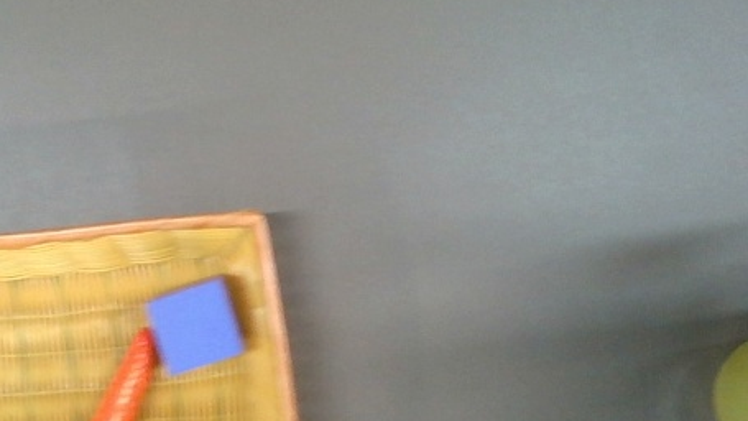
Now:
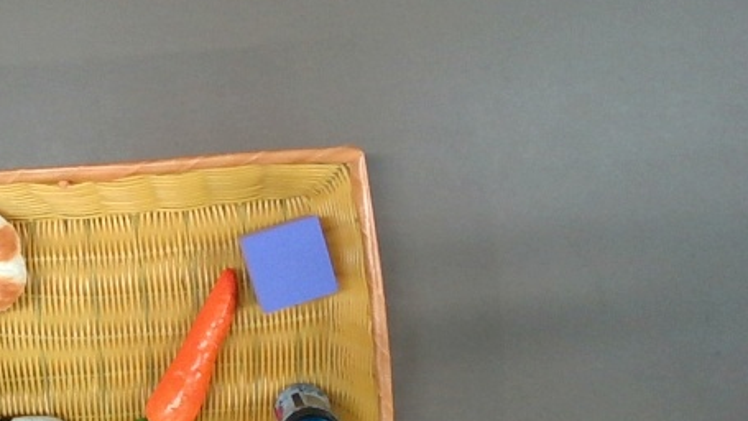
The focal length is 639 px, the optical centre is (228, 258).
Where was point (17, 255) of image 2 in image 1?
out of view
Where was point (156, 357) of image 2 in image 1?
[85, 412]
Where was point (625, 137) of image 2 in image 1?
[546, 187]
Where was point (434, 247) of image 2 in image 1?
[354, 302]
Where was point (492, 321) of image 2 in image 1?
[415, 375]
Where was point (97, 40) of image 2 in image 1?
[19, 108]
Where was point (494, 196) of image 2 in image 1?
[413, 250]
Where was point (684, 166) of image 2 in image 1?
[609, 215]
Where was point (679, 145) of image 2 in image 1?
[603, 194]
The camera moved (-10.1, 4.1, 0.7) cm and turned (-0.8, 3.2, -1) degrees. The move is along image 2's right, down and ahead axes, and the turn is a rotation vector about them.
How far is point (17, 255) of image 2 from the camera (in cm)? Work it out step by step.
In image 1: out of view, so can't triangulate
Depth by eye ≈ 51.6 cm
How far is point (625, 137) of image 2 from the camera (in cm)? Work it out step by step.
In image 1: (546, 187)
Lens distortion: small
Without the rotation = (546, 187) rotated by (0.8, -3.2, 1) degrees = (504, 185)
Disparity in x = 504 − 625 = -121 px
Pixels from centre = 504 − 228 = 276 px
Depth = (focal length × move right − pixels from centre × move ahead) ÷ disparity = (639 × (-10.1) − 276 × 0.7) ÷ (-121) = (-6453.9 − 193.2) ÷ (-121) = -6647.1 ÷ (-121) = 54.9 cm
